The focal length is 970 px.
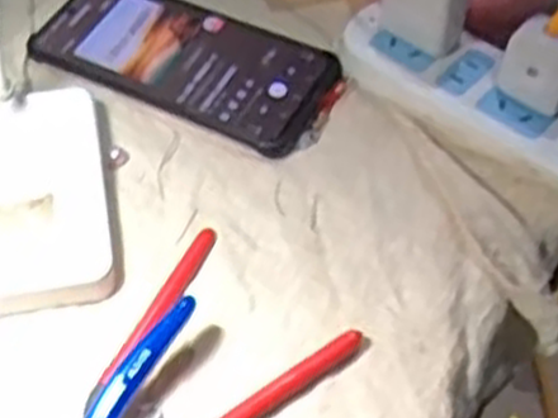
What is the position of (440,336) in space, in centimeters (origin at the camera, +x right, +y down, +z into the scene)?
(7.0, 5.6, 43.7)

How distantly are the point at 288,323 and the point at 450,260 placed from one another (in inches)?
3.30

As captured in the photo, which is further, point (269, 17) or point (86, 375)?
point (269, 17)

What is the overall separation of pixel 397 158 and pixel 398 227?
0.04m

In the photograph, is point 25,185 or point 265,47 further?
point 265,47

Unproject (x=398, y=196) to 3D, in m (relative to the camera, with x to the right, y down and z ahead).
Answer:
(0.058, -0.006, 0.481)

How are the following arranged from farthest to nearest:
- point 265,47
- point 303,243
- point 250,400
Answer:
point 265,47 > point 303,243 > point 250,400

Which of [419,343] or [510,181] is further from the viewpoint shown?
[510,181]

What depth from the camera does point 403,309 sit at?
1.460 ft

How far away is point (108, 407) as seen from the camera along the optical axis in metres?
0.39

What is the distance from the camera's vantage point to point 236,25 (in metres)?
0.54

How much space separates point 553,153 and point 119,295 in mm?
213

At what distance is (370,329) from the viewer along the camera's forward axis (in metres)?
0.44

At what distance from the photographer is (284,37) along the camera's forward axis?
541 millimetres

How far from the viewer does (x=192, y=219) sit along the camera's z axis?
0.47m

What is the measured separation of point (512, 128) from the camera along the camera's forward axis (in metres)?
0.48

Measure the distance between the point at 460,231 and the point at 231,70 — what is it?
0.15 metres

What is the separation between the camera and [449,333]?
440 mm

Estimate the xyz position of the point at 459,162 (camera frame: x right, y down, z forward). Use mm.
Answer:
(89, -23, 494)

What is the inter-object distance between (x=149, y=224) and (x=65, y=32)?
13.4 cm

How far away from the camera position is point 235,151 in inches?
19.59

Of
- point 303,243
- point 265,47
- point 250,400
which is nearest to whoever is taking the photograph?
point 250,400

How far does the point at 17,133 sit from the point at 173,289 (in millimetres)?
110
